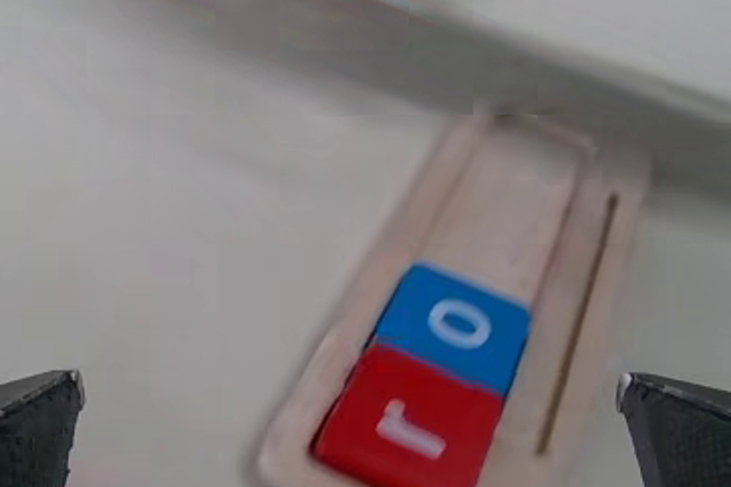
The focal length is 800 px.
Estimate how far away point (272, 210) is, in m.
0.213
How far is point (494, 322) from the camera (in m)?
0.184
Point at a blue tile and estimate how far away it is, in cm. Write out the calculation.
Pixel: (444, 320)
Edge pixels: (392, 297), (520, 355)
Size in pixels = √((520 - 392)² + (355 - 297)²) = 141 px
Actual size ≈ 3.2 cm
Depth = focal length × actual size / size in pixels = 800 × 3.2 / 141 = 18.2 cm
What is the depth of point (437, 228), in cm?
21.4
